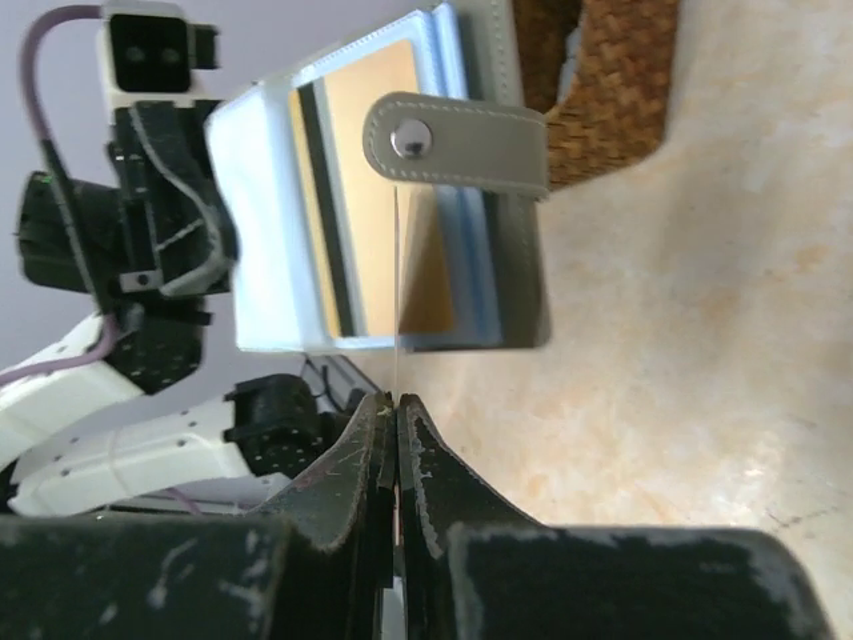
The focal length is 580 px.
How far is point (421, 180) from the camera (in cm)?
15.7
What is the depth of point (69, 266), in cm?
35.8
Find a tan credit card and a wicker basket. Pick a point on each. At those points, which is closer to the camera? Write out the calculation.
Tan credit card: at (357, 203), depth ≈ 18.0 cm
Wicker basket: at (608, 116), depth ≈ 33.7 cm
Comparison: 18.0 < 33.7
Closer: tan credit card
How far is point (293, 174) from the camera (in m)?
0.196
